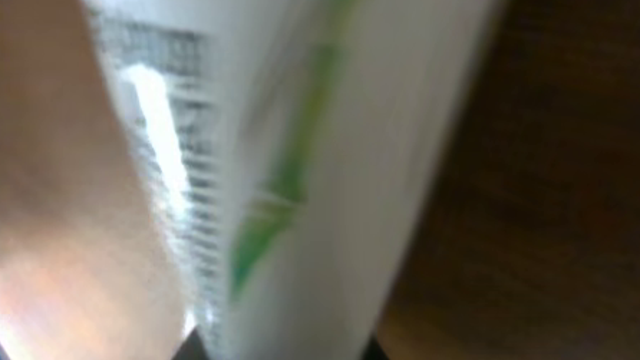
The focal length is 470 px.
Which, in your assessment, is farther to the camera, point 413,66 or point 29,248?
point 29,248

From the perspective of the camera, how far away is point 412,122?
8.0 centimetres

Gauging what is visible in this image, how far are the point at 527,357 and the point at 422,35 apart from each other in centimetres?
5.9

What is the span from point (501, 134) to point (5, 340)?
0.675 m

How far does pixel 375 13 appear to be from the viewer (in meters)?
0.072

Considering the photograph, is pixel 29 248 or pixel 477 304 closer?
pixel 477 304

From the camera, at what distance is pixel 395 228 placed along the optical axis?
0.091m

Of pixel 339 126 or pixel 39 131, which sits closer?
pixel 339 126

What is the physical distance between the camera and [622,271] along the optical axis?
71 millimetres

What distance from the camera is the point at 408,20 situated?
0.072 meters

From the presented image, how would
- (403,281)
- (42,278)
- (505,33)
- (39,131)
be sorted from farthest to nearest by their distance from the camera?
(42,278) > (39,131) > (403,281) > (505,33)

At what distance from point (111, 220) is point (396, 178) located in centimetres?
15.4

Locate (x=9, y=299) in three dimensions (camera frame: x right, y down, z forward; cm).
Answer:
(-30.7, 11.8, 43.9)

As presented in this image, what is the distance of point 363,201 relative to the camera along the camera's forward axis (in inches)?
3.39

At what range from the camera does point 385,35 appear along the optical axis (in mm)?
74

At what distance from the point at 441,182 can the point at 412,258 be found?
0.018m

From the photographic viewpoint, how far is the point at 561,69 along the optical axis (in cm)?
6.7

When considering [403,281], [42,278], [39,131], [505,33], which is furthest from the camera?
[42,278]

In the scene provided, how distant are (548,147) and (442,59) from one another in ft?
0.067

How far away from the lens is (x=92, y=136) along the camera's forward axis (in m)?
0.182

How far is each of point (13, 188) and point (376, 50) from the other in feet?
1.009

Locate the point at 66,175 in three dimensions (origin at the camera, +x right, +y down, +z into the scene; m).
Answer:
(-0.124, -0.002, 0.218)

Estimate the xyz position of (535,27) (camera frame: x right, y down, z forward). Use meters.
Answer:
(0.030, -0.021, 0.067)
